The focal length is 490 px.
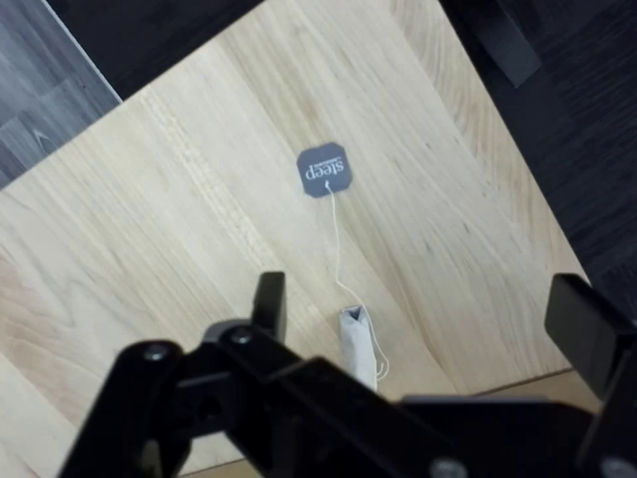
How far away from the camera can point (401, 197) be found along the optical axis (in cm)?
28.3

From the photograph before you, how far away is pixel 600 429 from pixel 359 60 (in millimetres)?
227

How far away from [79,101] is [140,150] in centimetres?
95.9

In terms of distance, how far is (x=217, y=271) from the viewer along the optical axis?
0.944 ft

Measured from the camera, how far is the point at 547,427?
8.8cm

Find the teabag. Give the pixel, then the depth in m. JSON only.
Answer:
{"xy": [356, 341], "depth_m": 0.280}

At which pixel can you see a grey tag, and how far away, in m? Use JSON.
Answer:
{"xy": [324, 170], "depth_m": 0.276}

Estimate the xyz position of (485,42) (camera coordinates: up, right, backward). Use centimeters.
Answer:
(42.3, 35.8, -104.1)

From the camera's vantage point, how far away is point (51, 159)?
268mm

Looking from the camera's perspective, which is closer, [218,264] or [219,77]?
[219,77]

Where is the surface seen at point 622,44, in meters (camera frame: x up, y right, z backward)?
(0.454, 0.710, -1.126)

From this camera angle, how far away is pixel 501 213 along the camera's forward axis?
11.37 inches

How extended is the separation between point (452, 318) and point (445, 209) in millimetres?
70

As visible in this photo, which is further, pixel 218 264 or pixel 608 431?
pixel 218 264

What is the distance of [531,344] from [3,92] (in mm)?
1185

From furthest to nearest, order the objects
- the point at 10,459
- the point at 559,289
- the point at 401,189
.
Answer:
the point at 10,459 → the point at 401,189 → the point at 559,289

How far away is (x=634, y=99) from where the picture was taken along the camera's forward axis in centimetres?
116.3

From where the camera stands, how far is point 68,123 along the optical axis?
109.8 cm

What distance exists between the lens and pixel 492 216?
28.9 cm
